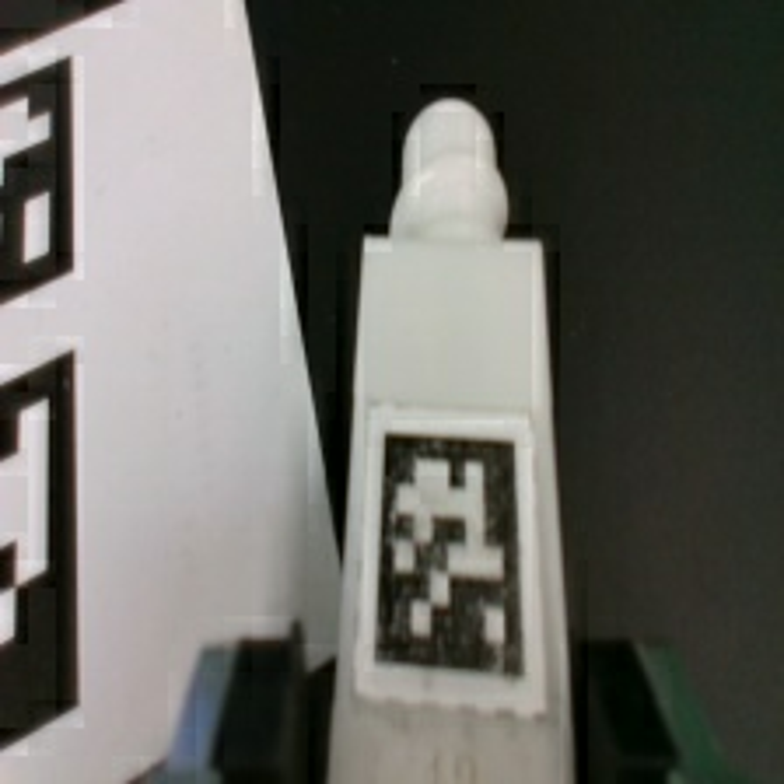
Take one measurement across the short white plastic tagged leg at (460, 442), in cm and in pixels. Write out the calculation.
Actual size ≈ 2.8 cm
Opposite edges: (355, 442), (551, 442)
Size in the image = 551 − 355 = 196 px
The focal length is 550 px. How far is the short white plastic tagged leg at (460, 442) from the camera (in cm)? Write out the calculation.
Depth = focal length × actual size / size in the image = 550 × 2.8 / 196 = 7.9 cm
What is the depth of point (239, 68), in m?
0.151
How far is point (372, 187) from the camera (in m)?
0.137
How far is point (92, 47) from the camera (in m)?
0.155
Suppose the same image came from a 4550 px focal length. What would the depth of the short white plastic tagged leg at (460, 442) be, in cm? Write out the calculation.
Depth = focal length × actual size / size in the image = 4550 × 2.8 / 196 = 65.0 cm
